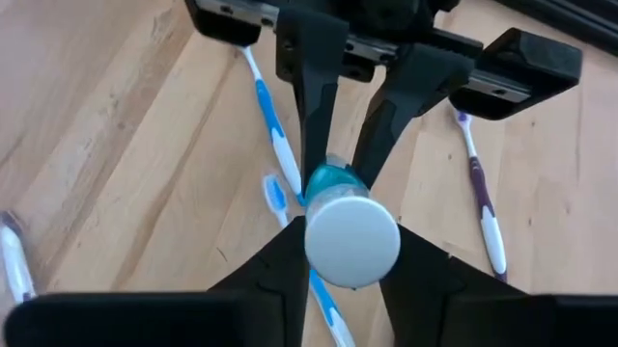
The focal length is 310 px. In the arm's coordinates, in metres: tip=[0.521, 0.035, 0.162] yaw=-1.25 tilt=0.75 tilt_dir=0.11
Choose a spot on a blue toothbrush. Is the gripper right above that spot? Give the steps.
Blue toothbrush: pixel (273, 192)
Going straight down, the gripper lands at: (287, 265)
Offset right in the image ≈ -0.014 m
Offset up in the image ≈ 0.057 m
Image right, in the arm's axes = (cos(yaw), sin(yaw)) = (cos(-1.25), sin(-1.25)) = (0.315, -0.949)
Image up, in the arm's axes = (-sin(yaw), cos(yaw)) = (0.949, 0.315)
Move = offset right × image right + offset up × image up = -0.014 × (0.315, -0.949) + 0.057 × (0.949, 0.315) = (0.050, 0.031) m
Goal = tip + move = (0.521, 0.035) + (0.050, 0.031) = (0.571, 0.066) m
Distance to move = √(0.050² + 0.031²) = 0.059 m
Lined up (within 0.02 m)? 0.059 ≥ 0.02, so no
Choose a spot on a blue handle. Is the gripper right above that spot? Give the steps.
Blue handle: pixel (265, 100)
Going straight down, the gripper lands at: (287, 265)
Offset right in the image ≈ -0.027 m
Offset up in the image ≈ 0.138 m
Image right, in the arm's axes = (cos(yaw), sin(yaw)) = (cos(-1.25), sin(-1.25)) = (0.315, -0.949)
Image up, in the arm's axes = (-sin(yaw), cos(yaw)) = (0.949, 0.315)
Move = offset right × image right + offset up × image up = -0.027 × (0.315, -0.949) + 0.138 × (0.949, 0.315) = (0.122, 0.069) m
Goal = tip + move = (0.521, 0.035) + (0.122, 0.069) = (0.643, 0.104) m
Distance to move = √(0.122² + 0.069²) = 0.140 m
Lined up (within 0.02 m)? 0.140 ≥ 0.02, so no
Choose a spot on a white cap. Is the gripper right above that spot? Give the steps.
White cap: pixel (352, 242)
Going straight down, the gripper lands at: (287, 265)
Offset right in the image ≈ -0.008 m (measured in the arm's xy plane; from this camera angle, the point appears right of the landing spot)
Offset up in the image ≈ -0.011 m (measured in the arm's xy plane; from this camera angle, the point appears above the landing spot)
Image right, in the arm's axes = (cos(yaw), sin(yaw)) = (cos(-1.25), sin(-1.25)) = (0.315, -0.949)
Image up, in the arm's axes = (-sin(yaw), cos(yaw)) = (0.949, 0.315)
Move = offset right × image right + offset up × image up = -0.008 × (0.315, -0.949) + (-0.011) × (0.949, 0.315) = (-0.013, 0.004) m
Goal = tip + move = (0.521, 0.035) + (-0.013, 0.004) = (0.508, 0.039) m
Distance to move = √((-0.013)² + 0.004²) = 0.014 m
Lined up (within 0.02 m)? 0.014 < 0.02, so yes
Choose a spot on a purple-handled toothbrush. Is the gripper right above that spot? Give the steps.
Purple-handled toothbrush: pixel (492, 236)
Going straight down, the gripper lands at: (287, 265)
Offset right in the image ≈ 0.187 m
Offset up in the image ≈ 0.028 m
Image right, in the arm's axes = (cos(yaw), sin(yaw)) = (cos(-1.25), sin(-1.25)) = (0.315, -0.949)
Image up, in the arm's axes = (-sin(yaw), cos(yaw)) = (0.949, 0.315)
Move = offset right × image right + offset up × image up = 0.187 × (0.315, -0.949) + 0.028 × (0.949, 0.315) = (0.085, -0.169) m
Goal = tip + move = (0.521, 0.035) + (0.085, -0.169) = (0.606, -0.134) m
Distance to move = √(0.085² + (-0.169)²) = 0.189 m
Lined up (within 0.02 m)? 0.189 ≥ 0.02, so no
